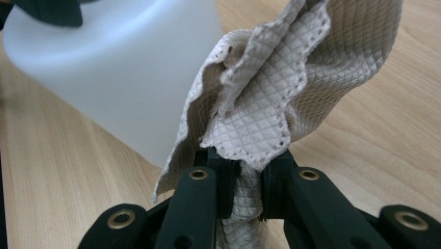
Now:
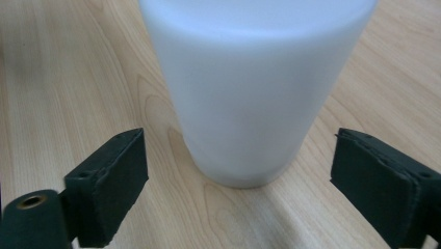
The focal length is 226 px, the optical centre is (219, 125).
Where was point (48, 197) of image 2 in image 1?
on the gripper
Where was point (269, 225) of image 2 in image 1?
hidden
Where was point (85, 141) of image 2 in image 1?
[66, 154]
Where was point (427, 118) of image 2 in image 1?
[386, 78]
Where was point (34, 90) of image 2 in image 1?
[26, 116]
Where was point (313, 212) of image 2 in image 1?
hidden
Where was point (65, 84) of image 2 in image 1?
[49, 106]
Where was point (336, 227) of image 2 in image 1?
hidden
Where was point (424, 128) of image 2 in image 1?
[382, 89]
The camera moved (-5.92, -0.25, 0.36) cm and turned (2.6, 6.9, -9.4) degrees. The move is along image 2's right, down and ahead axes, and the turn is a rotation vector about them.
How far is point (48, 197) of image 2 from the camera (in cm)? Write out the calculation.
Same point in image 1: it moves with the camera, so can't triangulate
Depth ≈ 5.7 cm
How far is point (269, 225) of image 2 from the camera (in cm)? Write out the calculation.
Same point in image 1: hidden, so can't triangulate
Depth ≈ 14.4 cm
